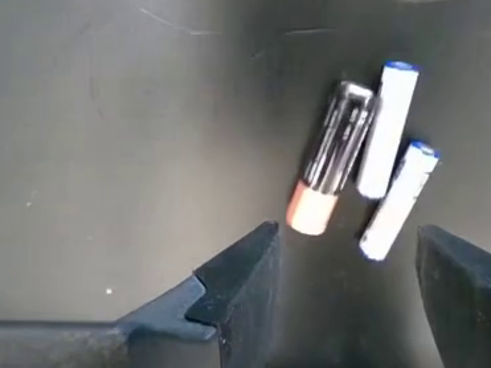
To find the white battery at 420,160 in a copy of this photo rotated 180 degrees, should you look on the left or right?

left

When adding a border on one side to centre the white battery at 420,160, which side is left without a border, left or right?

left

